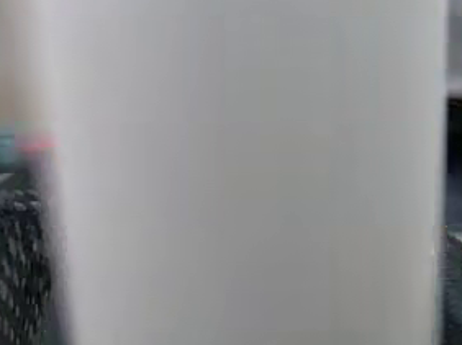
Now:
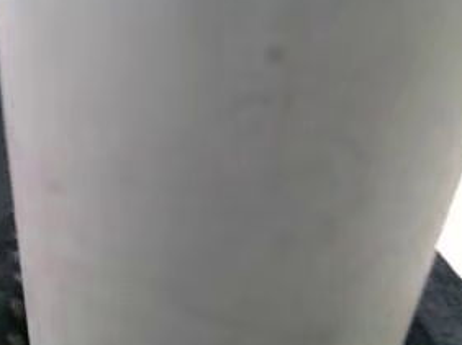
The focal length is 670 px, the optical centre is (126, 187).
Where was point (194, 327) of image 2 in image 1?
out of view
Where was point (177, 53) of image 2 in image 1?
out of view
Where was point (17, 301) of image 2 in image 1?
on the gripper
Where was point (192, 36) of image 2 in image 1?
out of view
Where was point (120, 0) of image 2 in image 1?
out of view
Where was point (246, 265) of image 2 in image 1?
out of view
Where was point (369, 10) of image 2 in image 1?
out of view
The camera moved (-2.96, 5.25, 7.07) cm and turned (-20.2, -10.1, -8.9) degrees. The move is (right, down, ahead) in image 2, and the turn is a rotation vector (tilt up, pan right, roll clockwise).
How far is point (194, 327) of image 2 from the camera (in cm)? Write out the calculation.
In image 1: out of view, so can't triangulate
Depth by eye ≈ 5.0 cm
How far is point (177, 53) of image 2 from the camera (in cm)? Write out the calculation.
In image 1: out of view, so can't triangulate
Depth by eye ≈ 5.0 cm
